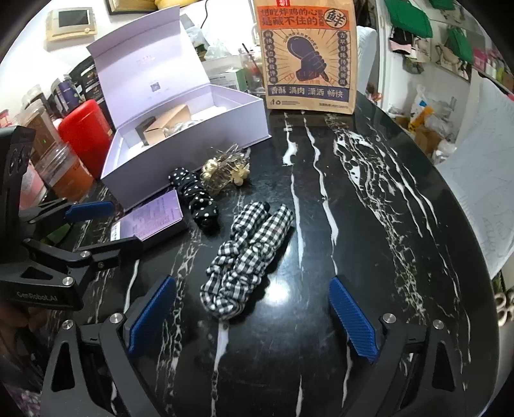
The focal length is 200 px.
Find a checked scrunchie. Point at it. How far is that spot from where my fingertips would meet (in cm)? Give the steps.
Where the fingertips would meet: at (254, 273), depth: about 12.9 cm
Checked scrunchie: at (250, 259), depth: about 12.2 cm
Ahead = object depth - fingertip depth = 12.2 - 12.9 = -0.7 cm
Right of the fingertips: about -0.3 cm
Down from the fingertips: about -1.1 cm
Straight-line distance = sqrt(ahead^2 + right^2 + down^2) = sqrt((-0.7)^2 + (-0.3)^2 + (-1.1)^2) = 1.3 cm
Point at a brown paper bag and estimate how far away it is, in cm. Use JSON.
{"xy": [308, 57], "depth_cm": 22.2}
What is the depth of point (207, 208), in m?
0.166
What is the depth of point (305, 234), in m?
0.157
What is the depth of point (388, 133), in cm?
23.3
